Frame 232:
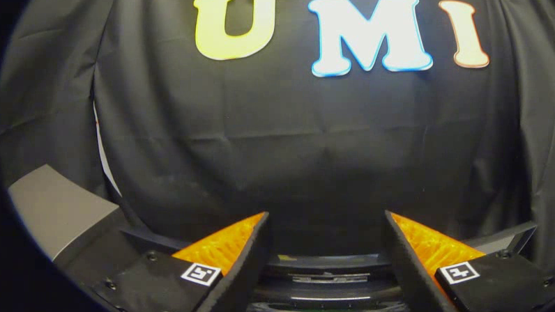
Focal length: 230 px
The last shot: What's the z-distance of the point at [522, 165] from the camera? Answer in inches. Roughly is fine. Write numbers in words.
sixteen inches
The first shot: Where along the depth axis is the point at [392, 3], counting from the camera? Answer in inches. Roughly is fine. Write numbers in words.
nineteen inches
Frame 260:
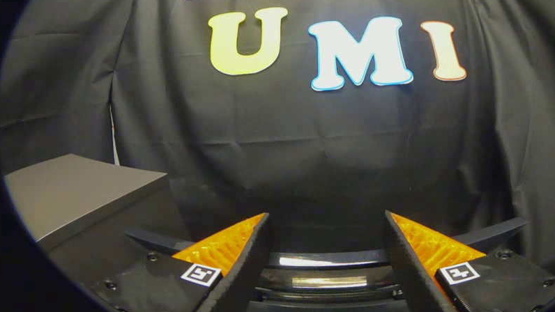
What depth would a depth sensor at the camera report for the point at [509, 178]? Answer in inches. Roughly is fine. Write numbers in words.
nineteen inches
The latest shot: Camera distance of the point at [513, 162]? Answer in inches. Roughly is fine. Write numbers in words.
eighteen inches
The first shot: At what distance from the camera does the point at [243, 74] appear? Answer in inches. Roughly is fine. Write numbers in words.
twenty-six inches
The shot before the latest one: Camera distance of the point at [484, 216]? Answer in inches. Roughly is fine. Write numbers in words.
twenty-five inches
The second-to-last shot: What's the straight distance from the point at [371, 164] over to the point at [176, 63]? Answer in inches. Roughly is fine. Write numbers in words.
thirty inches
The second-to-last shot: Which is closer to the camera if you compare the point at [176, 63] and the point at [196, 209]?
the point at [176, 63]
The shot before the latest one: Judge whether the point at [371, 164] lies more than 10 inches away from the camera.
yes
